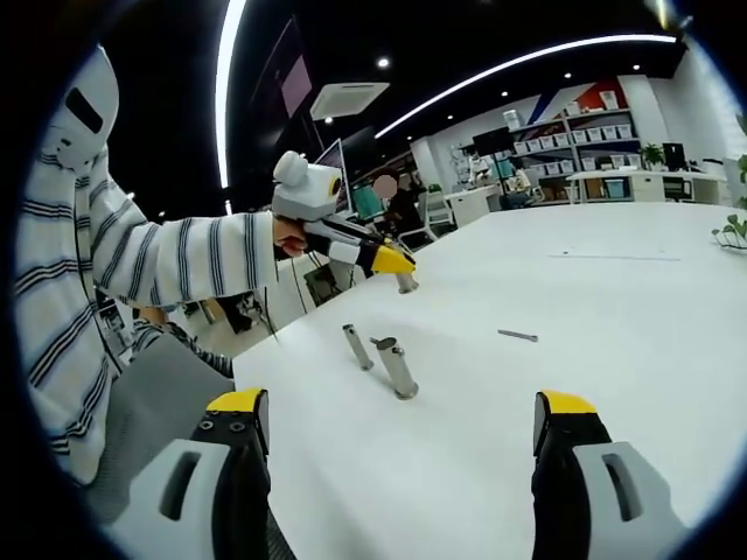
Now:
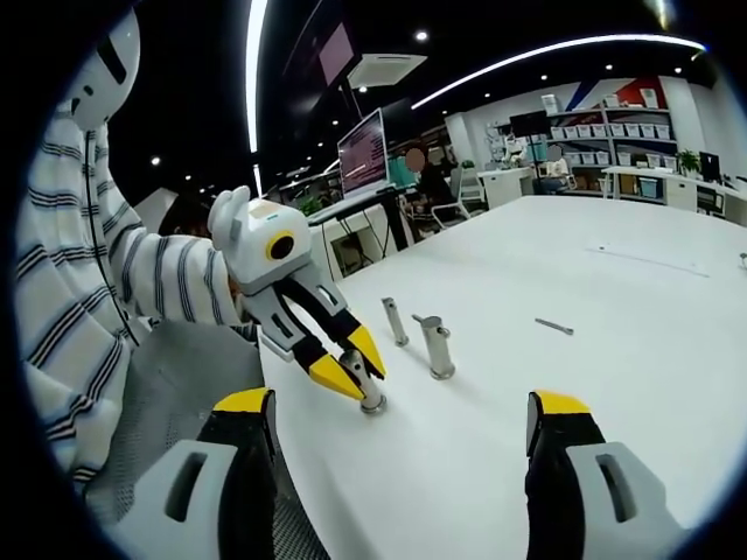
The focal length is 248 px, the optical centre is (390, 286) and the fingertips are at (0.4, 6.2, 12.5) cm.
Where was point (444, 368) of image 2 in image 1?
[406, 387]
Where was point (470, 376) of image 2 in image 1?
[434, 393]
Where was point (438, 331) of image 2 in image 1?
[393, 352]
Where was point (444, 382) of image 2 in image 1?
[408, 401]
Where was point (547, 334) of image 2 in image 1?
[511, 343]
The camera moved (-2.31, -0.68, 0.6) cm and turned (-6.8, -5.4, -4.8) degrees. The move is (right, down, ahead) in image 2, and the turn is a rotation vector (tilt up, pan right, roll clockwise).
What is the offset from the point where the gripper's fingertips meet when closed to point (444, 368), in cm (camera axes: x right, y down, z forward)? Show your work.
In image 1: (406, 387)
Lens distortion: too large to triangulate
Estimated depth ≈ 23.0 cm
Right of the camera ≈ 5.3 cm
Down from the camera ≈ 8.0 cm
From the fingertips = (right, down, depth) - fingertips = (5.3, 8.0, 23.0) - (0.4, 6.2, 12.5) = (4.9, 1.8, 10.5) cm
Would the fingertips close on that exact spot? no
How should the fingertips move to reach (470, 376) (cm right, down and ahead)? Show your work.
In image 1: (434, 393)
Lens distortion: too large to triangulate
Estimated depth ≈ 22.4 cm
Right of the camera ≈ 7.9 cm
Down from the camera ≈ 8.9 cm
From the fingertips = (right, down, depth) - fingertips = (7.9, 8.9, 22.4) - (0.4, 6.2, 12.5) = (7.5, 2.7, 9.9) cm
Would the fingertips close on that exact spot? no
